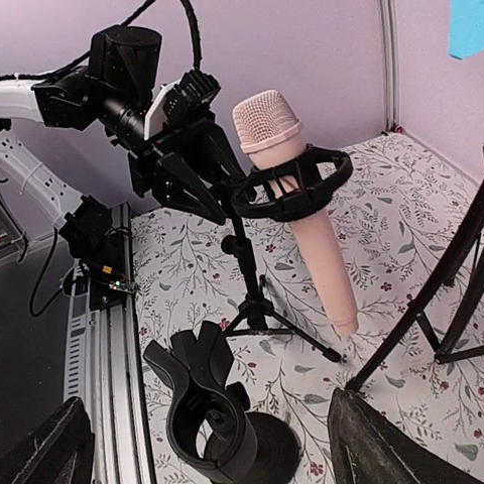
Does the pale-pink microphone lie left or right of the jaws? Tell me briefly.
The answer is right.
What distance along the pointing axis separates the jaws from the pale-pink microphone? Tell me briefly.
The pale-pink microphone is 17.3 centimeters ahead.
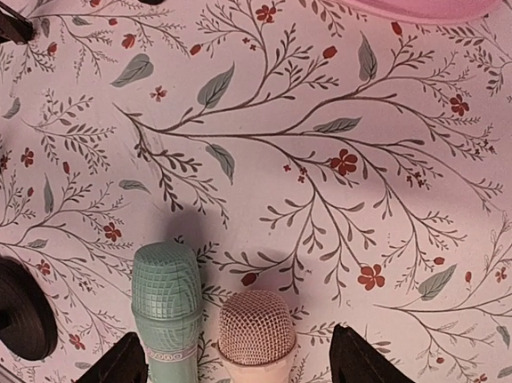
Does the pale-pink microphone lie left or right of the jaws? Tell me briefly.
The answer is right.
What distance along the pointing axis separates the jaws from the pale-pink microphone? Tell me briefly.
The pale-pink microphone is 4.0 centimeters ahead.
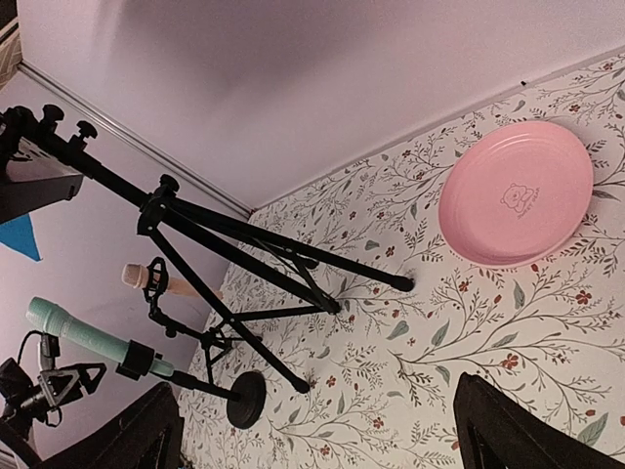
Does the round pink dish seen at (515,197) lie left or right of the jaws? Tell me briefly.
The answer is right.
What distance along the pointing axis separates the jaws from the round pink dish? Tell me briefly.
The round pink dish is 25.5 centimeters ahead.
